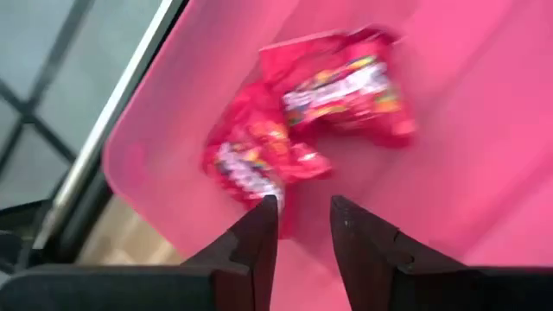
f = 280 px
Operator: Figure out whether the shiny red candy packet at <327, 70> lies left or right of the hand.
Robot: right
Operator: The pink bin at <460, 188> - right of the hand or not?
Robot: yes
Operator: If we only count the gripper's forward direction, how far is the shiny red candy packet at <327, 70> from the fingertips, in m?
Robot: roughly 0.062 m
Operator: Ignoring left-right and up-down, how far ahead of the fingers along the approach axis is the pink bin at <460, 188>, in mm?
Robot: roughly 42 mm
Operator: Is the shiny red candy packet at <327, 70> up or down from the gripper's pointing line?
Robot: up
